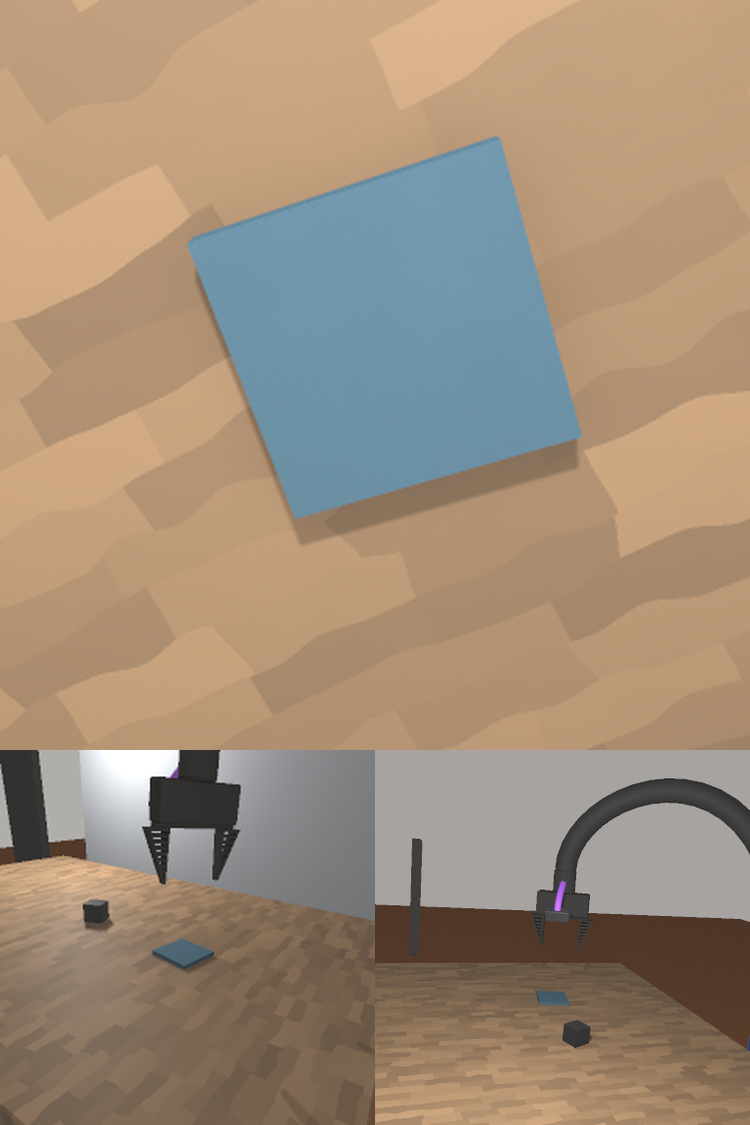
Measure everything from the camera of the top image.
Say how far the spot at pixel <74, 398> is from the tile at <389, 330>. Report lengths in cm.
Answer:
7.7 cm
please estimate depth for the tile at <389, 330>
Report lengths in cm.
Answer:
20.1 cm
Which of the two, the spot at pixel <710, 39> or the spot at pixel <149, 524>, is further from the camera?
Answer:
the spot at pixel <149, 524>
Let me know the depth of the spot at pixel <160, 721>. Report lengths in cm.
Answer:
24.5 cm
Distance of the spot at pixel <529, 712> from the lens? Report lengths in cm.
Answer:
24.3 cm
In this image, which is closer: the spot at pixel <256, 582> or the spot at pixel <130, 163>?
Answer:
the spot at pixel <130, 163>
